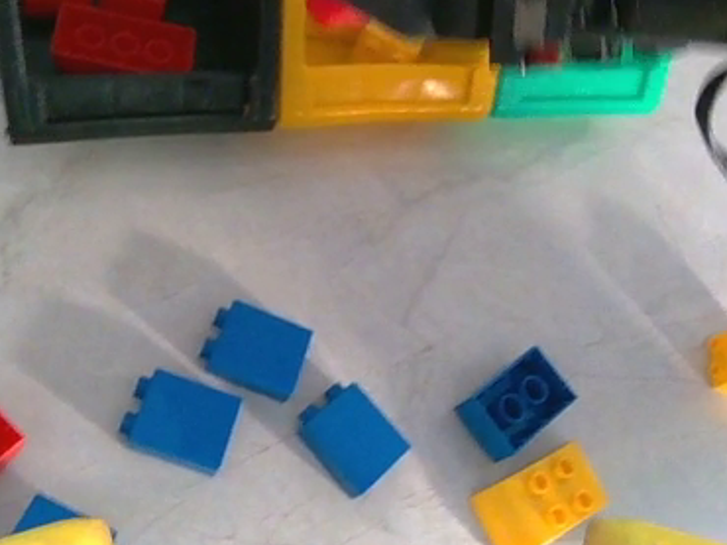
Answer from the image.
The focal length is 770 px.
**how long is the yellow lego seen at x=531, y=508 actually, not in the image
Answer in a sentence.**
It's 5.8 centimeters long.

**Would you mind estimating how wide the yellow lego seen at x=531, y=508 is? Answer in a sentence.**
That'd be about 3.1 centimeters.

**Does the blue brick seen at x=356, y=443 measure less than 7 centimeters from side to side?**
Yes

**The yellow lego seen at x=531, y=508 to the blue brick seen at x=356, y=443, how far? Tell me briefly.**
Estimated: 8.3 centimeters.

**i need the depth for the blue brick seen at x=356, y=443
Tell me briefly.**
About 33.0 centimeters from the camera.

